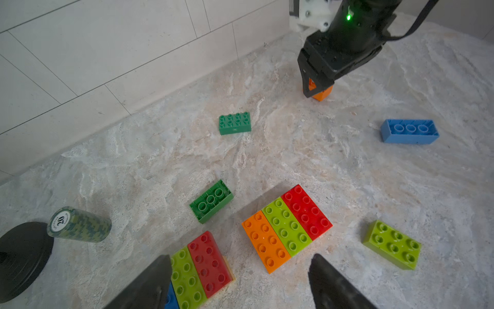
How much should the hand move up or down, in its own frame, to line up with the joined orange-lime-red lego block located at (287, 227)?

down: 7.7 cm

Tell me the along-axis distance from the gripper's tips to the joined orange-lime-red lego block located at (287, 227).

9.4 cm

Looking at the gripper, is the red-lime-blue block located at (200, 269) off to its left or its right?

left

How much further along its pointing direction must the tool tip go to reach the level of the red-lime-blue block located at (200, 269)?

6.7 cm

